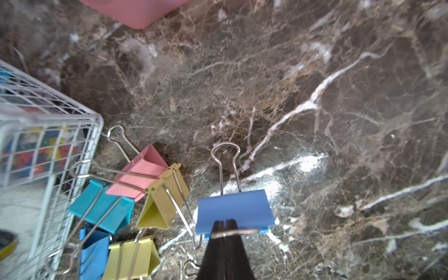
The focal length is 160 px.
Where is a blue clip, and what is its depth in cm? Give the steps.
Location: (117, 219)
Opposite edges: (81, 193), (128, 222)
Apparent span = √((128 - 81)² + (222 - 193)²) = 55 px
Real span ≈ 5.5 cm
Distance from the camera = focal length · real span / apparent span = 160 · 5.5 / 55 = 16.0 cm
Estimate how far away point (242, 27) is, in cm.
13.3
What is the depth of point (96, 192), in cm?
16.4
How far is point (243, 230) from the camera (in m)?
0.09
